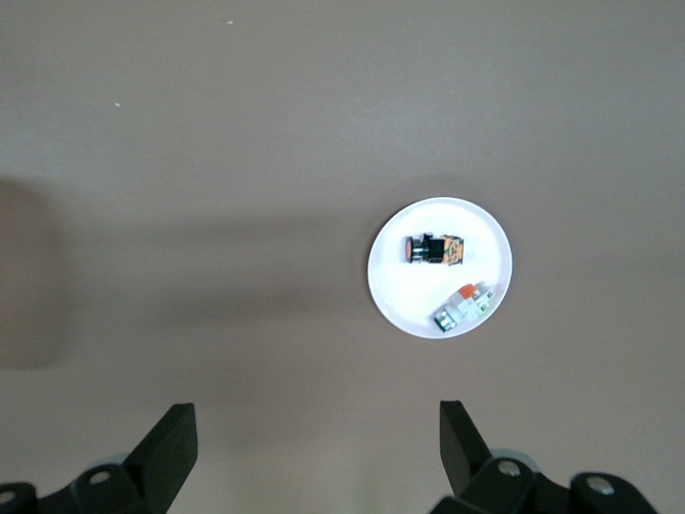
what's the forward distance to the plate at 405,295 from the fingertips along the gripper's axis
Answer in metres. 0.382m
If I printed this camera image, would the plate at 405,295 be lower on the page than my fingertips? no
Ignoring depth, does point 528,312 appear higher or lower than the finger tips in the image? higher
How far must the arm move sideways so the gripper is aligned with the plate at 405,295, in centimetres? right by 9.4cm
